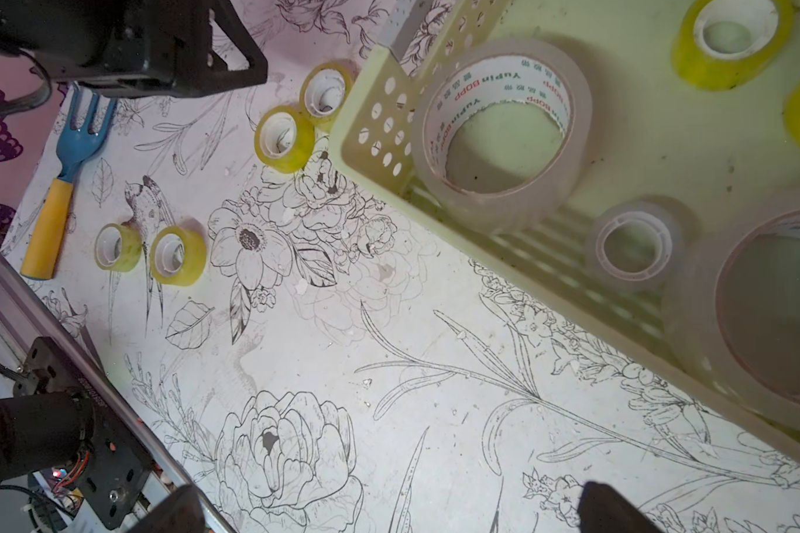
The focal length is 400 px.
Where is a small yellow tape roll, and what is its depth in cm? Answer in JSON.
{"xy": [748, 7], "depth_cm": 21.1}
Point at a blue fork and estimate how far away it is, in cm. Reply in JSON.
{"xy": [81, 143], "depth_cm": 41.8}
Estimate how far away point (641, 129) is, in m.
0.232
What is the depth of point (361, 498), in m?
0.276
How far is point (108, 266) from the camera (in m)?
0.371
